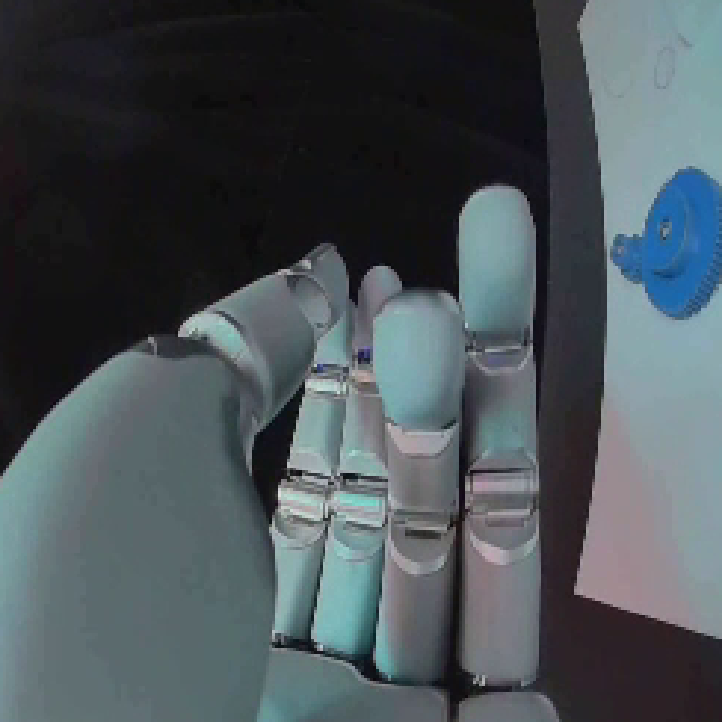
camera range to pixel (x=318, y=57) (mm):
655
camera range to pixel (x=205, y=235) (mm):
587
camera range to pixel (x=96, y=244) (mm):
591
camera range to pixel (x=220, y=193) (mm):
602
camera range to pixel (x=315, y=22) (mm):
677
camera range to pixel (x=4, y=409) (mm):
528
